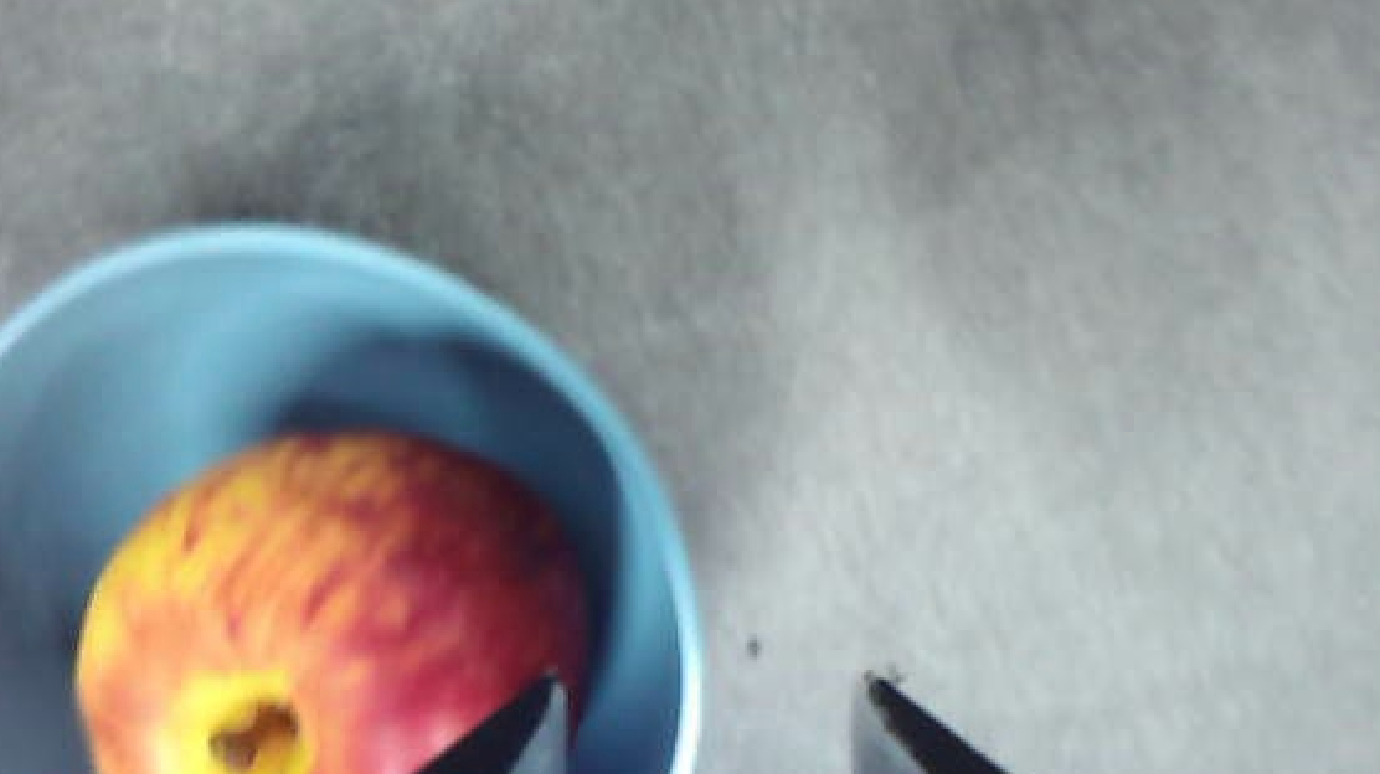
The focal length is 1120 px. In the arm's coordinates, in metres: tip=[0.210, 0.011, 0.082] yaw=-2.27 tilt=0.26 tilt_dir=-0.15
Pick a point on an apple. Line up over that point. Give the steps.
Apple: pixel (323, 638)
Spot straight below the gripper: (771, 567)
Offset right in the picture ≈ -0.054 m
Offset up in the picture ≈ 0.003 m
Picture right, in the arm's axes = (cos(yaw), sin(yaw)) = (cos(-2.27), sin(-2.27)) = (-0.644, -0.765)
Picture up, in the arm's axes = (-sin(yaw), cos(yaw)) = (0.765, -0.644)
Move = offset right × picture right + offset up × picture up = -0.054 × (-0.644, -0.765) + 0.003 × (0.765, -0.644) = (0.037, 0.039) m
Goal = tip + move = (0.210, 0.011) + (0.037, 0.039) = (0.247, 0.050) m
Length of the move = √(0.037² + 0.039²) = 0.054 m
Lined up already (within 0.02 m)? 0.054 ≥ 0.02, so no
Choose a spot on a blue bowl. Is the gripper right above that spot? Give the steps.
Blue bowl: pixel (53, 393)
Spot straight below the gripper: (771, 567)
Offset right in the picture ≈ -0.104 m
Offset up in the picture ≈ 0.034 m
Picture right, in the arm's axes = (cos(yaw), sin(yaw)) = (cos(-2.27), sin(-2.27)) = (-0.644, -0.765)
Picture up, in the arm's axes = (-sin(yaw), cos(yaw)) = (0.765, -0.644)
Move = offset right × picture right + offset up × picture up = -0.104 × (-0.644, -0.765) + 0.034 × (0.765, -0.644) = (0.093, 0.058) m
Goal = tip + move = (0.210, 0.011) + (0.093, 0.058) = (0.303, 0.069) m
Length of the move = √(0.093² + 0.058²) = 0.110 m
Lined up (within 0.02 m)? 0.110 ≥ 0.02, so no
